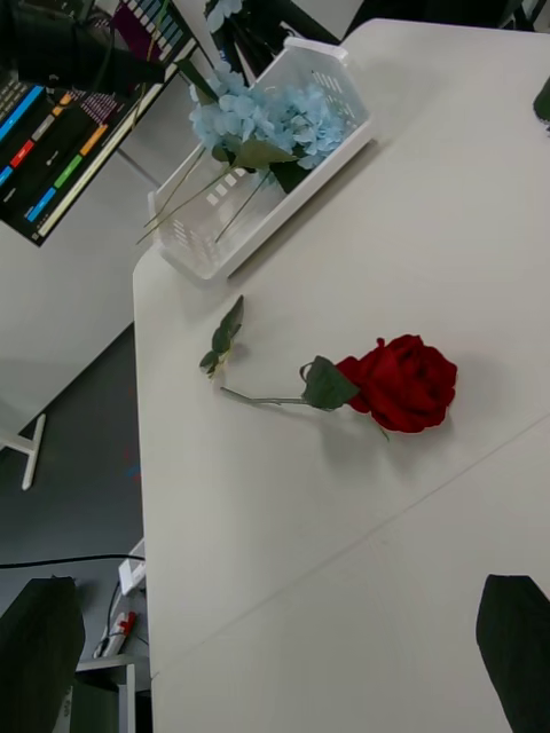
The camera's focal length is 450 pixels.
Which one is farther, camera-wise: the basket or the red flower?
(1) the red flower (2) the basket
2
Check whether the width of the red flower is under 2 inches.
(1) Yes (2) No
2
